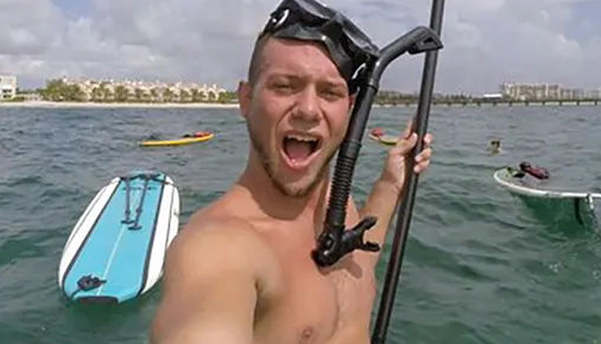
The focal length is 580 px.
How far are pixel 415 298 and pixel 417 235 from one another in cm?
447

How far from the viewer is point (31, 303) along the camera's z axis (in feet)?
33.2

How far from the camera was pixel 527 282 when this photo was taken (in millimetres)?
12033

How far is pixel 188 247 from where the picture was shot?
2.21 meters

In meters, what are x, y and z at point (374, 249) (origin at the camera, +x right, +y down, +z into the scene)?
(0.39, 0.40, 3.10)

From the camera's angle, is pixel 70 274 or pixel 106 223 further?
pixel 106 223

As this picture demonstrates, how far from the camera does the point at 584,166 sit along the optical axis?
29.8 m

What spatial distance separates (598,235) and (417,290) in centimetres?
689

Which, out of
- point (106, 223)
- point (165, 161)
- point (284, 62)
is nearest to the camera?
point (284, 62)

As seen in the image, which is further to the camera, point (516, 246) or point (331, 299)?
point (516, 246)

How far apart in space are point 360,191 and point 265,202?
1816 cm

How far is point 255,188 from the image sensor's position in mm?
2658

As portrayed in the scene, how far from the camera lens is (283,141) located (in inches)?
101

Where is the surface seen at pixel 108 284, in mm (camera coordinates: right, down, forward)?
(-3334, 1931, 10207)

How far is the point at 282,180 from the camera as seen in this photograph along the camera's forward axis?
2.58m

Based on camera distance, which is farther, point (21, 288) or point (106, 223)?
point (106, 223)

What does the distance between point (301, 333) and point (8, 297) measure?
9490 millimetres

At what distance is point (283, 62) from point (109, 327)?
25.8 ft

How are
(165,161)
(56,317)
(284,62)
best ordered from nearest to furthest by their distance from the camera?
1. (284,62)
2. (56,317)
3. (165,161)

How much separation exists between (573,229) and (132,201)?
11.5 meters

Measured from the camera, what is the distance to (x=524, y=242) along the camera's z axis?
14926 mm

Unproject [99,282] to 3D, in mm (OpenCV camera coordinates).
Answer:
(-3445, 1881, 10044)

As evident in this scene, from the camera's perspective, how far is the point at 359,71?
108 inches
